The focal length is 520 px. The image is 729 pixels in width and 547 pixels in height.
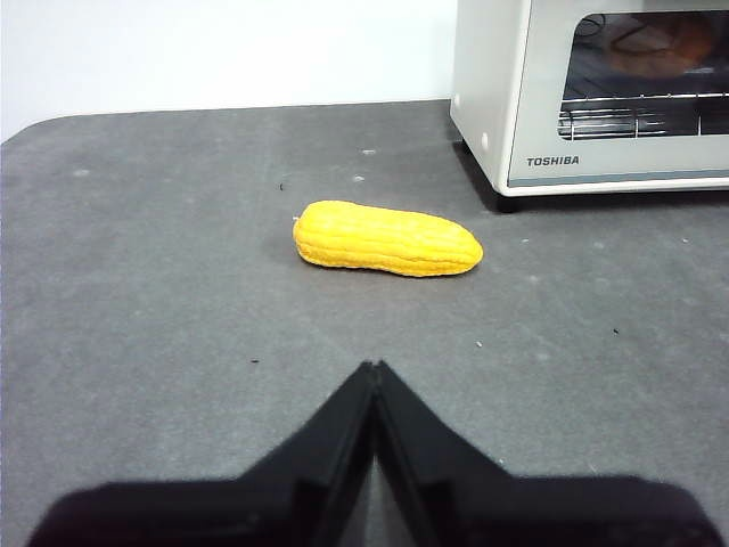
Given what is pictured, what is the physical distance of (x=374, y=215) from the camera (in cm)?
36.3

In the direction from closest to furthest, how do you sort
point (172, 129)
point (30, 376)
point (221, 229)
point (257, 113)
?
point (30, 376) < point (221, 229) < point (172, 129) < point (257, 113)

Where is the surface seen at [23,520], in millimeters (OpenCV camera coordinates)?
(-150, 106, 222)

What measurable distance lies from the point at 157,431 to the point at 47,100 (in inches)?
24.56

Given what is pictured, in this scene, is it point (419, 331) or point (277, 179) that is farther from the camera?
point (277, 179)

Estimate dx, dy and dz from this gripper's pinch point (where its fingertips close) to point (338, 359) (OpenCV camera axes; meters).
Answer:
(-0.021, 0.020, 0.177)

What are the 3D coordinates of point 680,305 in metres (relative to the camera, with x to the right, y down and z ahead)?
(0.197, 0.020, 0.334)

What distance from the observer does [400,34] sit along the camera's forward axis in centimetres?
69.5

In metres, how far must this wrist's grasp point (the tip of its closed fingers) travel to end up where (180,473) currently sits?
0.160

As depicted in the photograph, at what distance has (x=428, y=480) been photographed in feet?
0.247

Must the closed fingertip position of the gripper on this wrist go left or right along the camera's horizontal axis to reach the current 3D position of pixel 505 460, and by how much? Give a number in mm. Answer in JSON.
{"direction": "right", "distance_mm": 60}

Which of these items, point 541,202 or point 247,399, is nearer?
point 247,399

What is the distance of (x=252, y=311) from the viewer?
1.112 feet

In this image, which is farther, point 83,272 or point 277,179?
point 277,179

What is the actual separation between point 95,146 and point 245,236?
1.009 ft

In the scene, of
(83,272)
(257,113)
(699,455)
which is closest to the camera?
(699,455)

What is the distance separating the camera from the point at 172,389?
28.4 centimetres

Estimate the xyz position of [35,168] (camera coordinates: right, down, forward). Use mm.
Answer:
(-360, -113, 554)

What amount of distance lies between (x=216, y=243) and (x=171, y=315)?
0.303ft

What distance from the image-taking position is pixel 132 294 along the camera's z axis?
0.358m

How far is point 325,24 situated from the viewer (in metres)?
0.678

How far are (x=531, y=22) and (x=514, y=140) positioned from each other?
0.082m

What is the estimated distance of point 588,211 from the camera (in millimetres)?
443

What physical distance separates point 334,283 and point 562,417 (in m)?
0.173

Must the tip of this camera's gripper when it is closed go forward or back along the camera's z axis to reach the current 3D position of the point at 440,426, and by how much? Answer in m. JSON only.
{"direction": "back", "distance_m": 0.029}

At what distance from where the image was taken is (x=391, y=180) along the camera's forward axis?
510 mm
